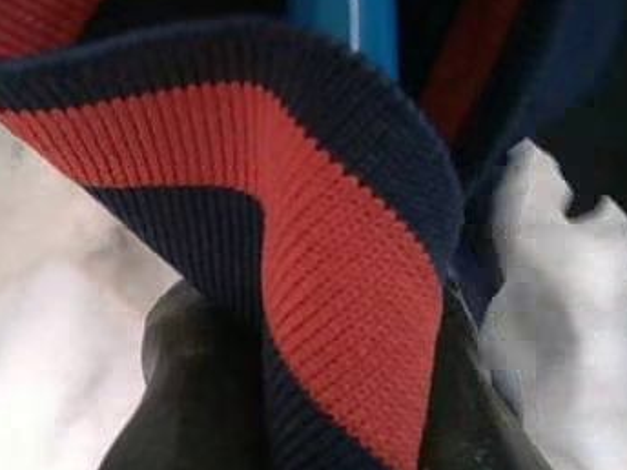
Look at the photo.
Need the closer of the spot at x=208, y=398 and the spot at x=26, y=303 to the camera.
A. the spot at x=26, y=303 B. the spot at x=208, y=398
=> B
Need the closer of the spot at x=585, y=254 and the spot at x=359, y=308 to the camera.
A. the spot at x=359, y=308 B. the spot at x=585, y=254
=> A
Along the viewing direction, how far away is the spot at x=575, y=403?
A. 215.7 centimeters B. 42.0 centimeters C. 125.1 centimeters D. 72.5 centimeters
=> D
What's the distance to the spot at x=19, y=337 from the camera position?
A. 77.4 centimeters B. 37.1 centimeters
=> A
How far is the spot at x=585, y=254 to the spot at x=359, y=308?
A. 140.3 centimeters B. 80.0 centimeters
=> B
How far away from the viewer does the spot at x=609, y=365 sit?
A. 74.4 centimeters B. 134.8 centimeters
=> A
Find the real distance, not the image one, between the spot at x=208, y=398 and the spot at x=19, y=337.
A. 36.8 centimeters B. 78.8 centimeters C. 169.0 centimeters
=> B
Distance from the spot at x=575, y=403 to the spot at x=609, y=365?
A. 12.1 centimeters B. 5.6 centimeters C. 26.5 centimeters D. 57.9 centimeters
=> B
